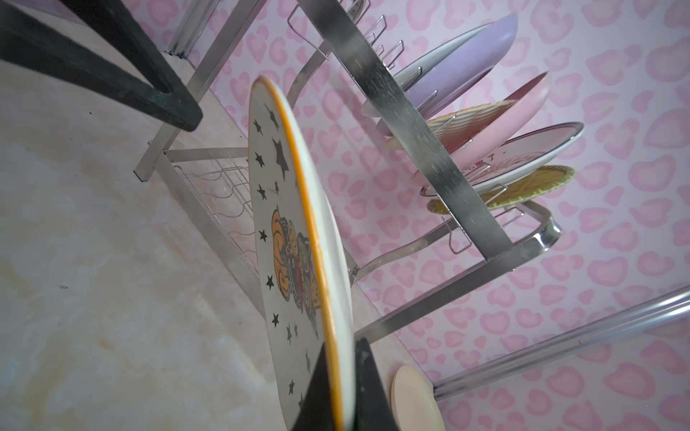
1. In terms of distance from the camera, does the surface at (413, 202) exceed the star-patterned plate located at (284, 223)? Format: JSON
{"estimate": true}
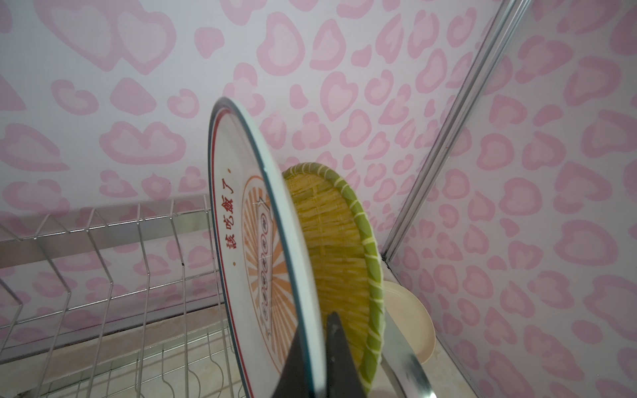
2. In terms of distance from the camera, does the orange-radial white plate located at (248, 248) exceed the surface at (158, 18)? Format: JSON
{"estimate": false}
